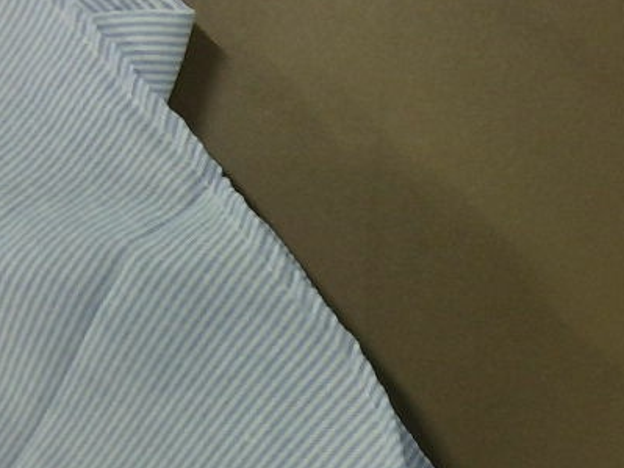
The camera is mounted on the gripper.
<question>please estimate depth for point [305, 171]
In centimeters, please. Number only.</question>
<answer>19.8</answer>
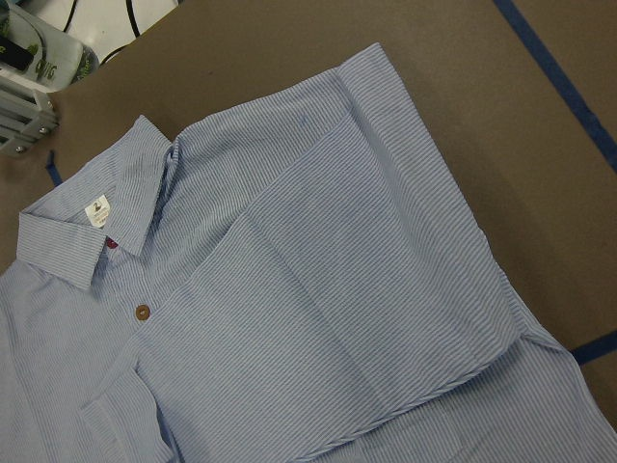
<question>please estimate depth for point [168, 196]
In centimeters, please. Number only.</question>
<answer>38.2</answer>
